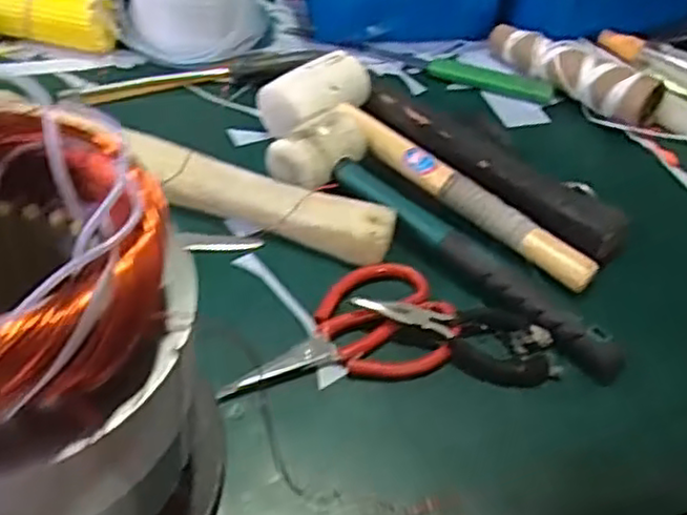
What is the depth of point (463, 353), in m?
0.46
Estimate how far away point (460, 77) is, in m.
0.69
